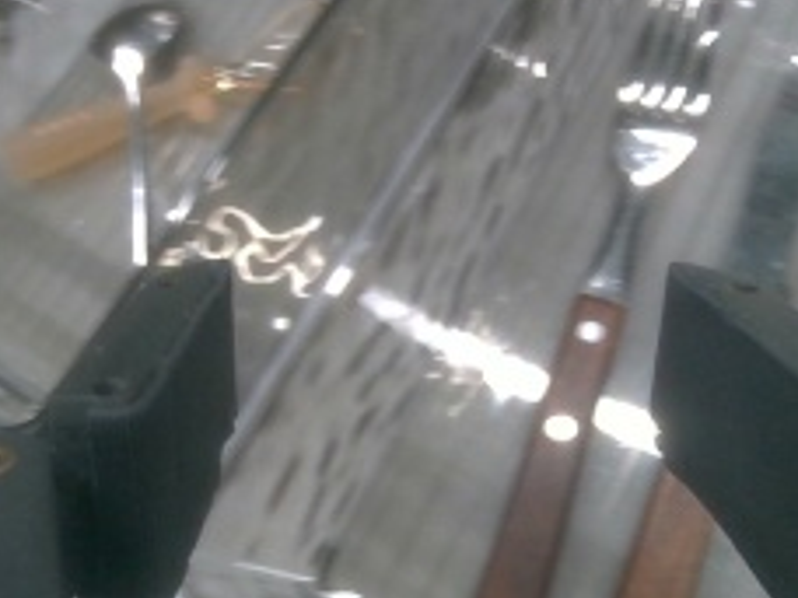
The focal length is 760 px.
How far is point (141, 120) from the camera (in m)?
0.270
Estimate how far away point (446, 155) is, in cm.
17.0
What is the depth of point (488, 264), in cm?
22.4
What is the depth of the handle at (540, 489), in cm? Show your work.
Real span ≈ 1.4 cm
Edges: (517, 483), (571, 498)
Span in the image = sqrt((571 - 517)^2 + (498 - 483)^2) = 56 px
Distance = focal length * real span / span in the image = 760 * 1.4 / 56 = 19.0 cm
